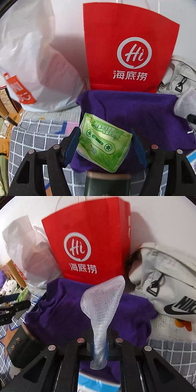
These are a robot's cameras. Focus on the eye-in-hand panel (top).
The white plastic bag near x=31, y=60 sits 11.9 cm from the camera.
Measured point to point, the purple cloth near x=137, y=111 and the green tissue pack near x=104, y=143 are 19.0 cm apart.
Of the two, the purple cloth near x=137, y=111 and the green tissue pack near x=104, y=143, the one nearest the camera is the green tissue pack.
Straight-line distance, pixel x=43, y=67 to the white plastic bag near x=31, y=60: 3.0 cm.
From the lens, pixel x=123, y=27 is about 14.4 cm away.
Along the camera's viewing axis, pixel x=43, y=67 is 14.5 cm out.
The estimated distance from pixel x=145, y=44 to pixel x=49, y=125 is 32.7 cm.
